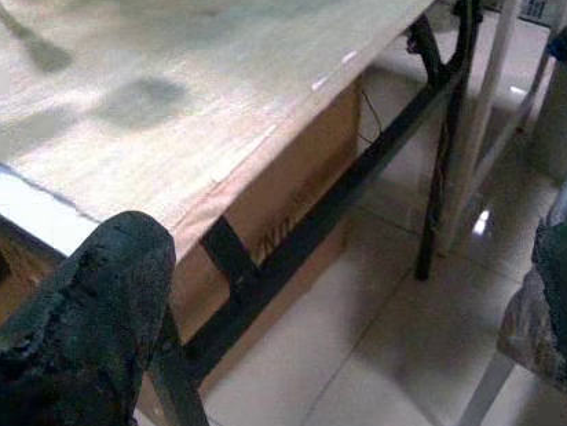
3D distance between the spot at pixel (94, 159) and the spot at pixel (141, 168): 2.6cm
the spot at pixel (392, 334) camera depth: 96.5cm
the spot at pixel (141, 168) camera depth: 27.9cm
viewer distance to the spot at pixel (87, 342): 7.1cm
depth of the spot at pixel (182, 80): 32.9cm
